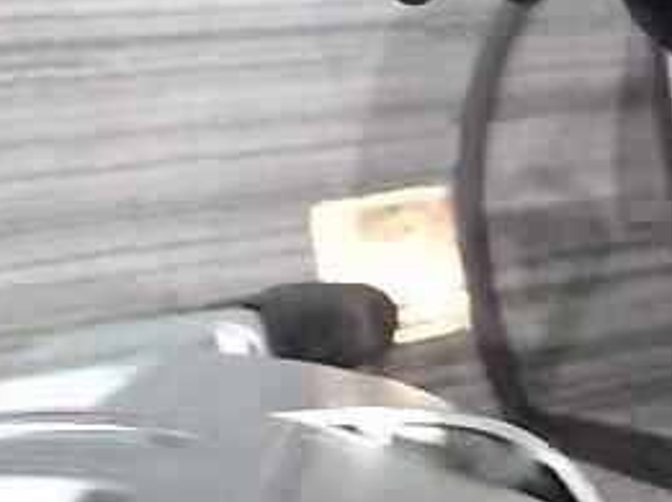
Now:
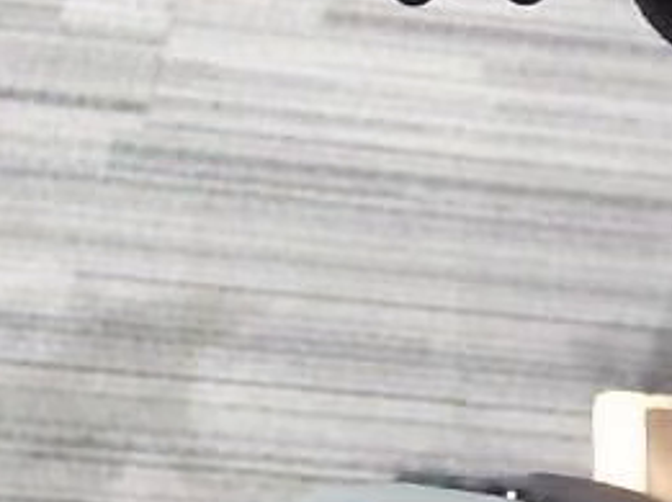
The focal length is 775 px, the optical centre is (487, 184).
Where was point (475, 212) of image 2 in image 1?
[161, 65]
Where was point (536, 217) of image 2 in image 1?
[225, 60]
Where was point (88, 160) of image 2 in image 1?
out of view
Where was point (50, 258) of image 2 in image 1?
out of view
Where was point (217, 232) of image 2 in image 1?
out of view
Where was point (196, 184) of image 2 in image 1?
out of view
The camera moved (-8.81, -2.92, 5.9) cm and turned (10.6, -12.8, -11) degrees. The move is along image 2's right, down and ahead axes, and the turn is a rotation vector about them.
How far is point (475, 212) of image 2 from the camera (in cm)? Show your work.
Same point in image 1: (161, 65)
Lens distortion: small
Corrected for the turn = (161, 65) rotated by (-10.6, 12.8, 11) degrees = (366, 172)
Disparity in x = 366 − 475 = -109 px
Pixels from centre = 366 − 487 = -121 px
Depth = (focal length × move right − pixels from centre × move ahead) ÷ disparity = (775 × (-8.81) − (-121) × 5.9) ÷ (-109) = (-6827.75 − (-713.9)) ÷ (-109) = -6113.85 ÷ (-109) = 56.1 cm
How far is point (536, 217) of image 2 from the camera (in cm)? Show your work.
Same point in image 1: (225, 60)
Lens distortion: small
Corrected for the turn = (225, 60) rotated by (-10.6, 12.8, 11) degrees = (422, 178)
Disparity in x = 422 − 536 = -114 px
Pixels from centre = 422 − 487 = -65 px
Depth = (focal length × move right − pixels from centre × move ahead) ÷ disparity = (775 × (-8.81) − (-65) × 5.9) ÷ (-114) = (-6827.75 − (-383.5)) ÷ (-114) = -6444.25 ÷ (-114) = 56.5 cm
